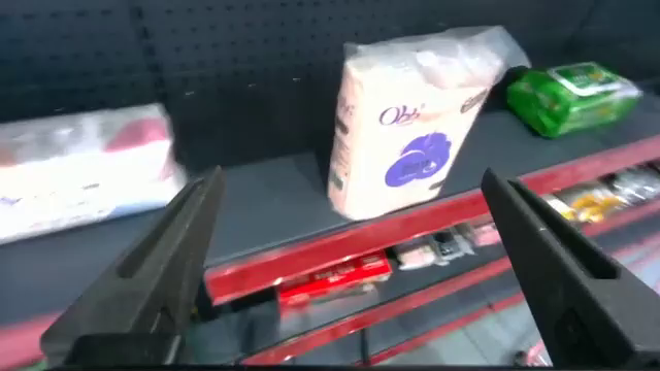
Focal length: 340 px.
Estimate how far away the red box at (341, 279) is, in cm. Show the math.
Physical span ≈ 23.7 cm
Edges: (280, 301), (388, 264)
Span in the image = √((388 − 280)² + (301 − 264)²) = 114 px
Depth = focal length × physical span / span in the image = 340 × 23.7 / 114 = 70.7 cm
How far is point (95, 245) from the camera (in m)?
0.35
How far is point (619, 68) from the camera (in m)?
0.78
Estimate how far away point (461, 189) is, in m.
0.46
